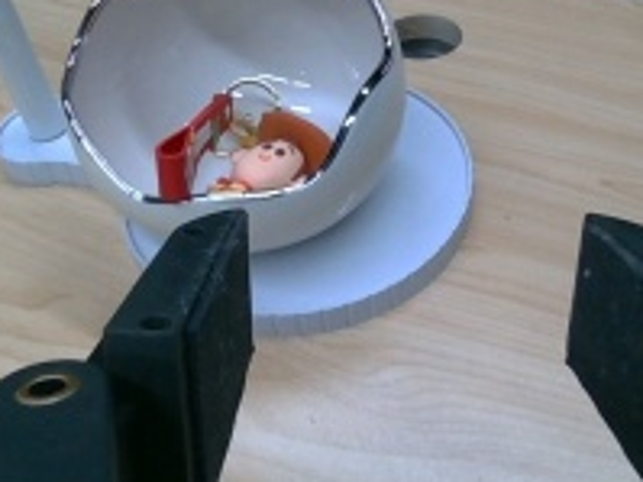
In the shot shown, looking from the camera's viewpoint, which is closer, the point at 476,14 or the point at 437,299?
the point at 437,299

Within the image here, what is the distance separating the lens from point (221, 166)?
297mm

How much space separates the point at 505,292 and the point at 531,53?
7.03 inches

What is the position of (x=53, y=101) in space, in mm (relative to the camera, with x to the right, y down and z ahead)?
(-140, -73, 373)

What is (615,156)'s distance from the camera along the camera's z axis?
1.129 feet

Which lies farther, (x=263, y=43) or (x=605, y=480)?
(x=263, y=43)

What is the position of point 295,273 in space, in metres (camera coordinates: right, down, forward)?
(-0.011, 0.014, 0.299)

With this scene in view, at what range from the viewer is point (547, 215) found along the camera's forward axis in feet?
1.061

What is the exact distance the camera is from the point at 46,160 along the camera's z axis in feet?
1.201

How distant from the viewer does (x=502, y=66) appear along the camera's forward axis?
40.3cm

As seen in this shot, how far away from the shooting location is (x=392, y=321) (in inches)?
11.56

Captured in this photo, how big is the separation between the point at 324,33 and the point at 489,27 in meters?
0.160

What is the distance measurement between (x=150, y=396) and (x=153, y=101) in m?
0.276

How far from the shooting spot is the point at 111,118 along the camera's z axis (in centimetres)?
30.8

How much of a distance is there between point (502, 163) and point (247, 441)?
0.606 ft

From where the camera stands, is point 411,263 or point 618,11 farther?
point 618,11

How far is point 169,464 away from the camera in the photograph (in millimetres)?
76

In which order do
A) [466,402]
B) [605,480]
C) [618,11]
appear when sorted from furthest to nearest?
[618,11] > [466,402] > [605,480]

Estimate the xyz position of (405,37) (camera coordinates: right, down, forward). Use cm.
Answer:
(5.5, -13.3, 45.7)

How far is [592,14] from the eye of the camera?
16.90 inches

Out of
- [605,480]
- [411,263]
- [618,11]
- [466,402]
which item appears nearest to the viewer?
[605,480]

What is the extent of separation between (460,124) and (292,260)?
13.1 cm

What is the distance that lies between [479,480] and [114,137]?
20.3 centimetres
